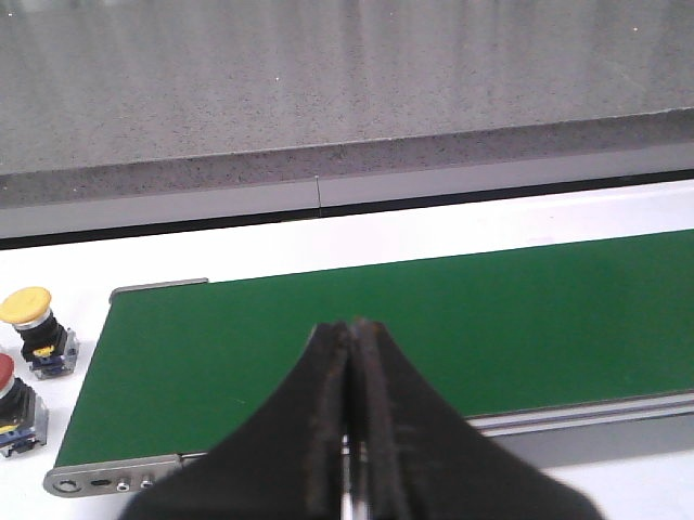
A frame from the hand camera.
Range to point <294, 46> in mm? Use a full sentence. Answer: The distance from the camera to point <294, 46> is 786 millimeters.
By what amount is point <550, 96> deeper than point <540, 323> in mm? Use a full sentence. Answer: The distance from the camera to point <550, 96> exceeds that to point <540, 323> by 223 millimeters.
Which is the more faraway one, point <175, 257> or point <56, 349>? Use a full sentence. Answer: As for point <175, 257> and point <56, 349>, the farther away is point <175, 257>.
